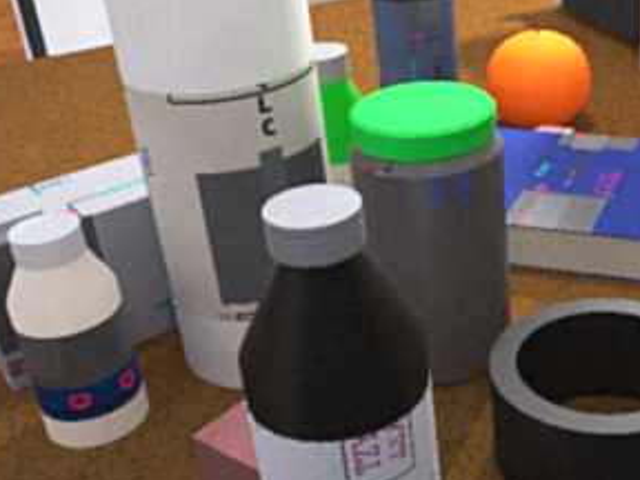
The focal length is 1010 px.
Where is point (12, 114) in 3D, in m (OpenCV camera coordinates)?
(-0.266, -0.110, 0.939)

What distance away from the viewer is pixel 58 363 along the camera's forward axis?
471mm

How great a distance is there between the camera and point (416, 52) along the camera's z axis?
2.349ft

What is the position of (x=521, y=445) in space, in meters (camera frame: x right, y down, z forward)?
(0.081, 0.083, 0.400)

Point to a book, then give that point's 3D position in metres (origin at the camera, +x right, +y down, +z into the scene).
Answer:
[616,205], at (0.175, -0.020, 0.579)

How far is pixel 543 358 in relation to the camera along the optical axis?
45.1 cm

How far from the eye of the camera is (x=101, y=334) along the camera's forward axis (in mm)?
472

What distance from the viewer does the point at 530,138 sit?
68.3 cm

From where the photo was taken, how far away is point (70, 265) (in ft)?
1.518

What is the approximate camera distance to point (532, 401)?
1.297 feet

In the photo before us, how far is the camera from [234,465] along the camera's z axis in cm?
40.7
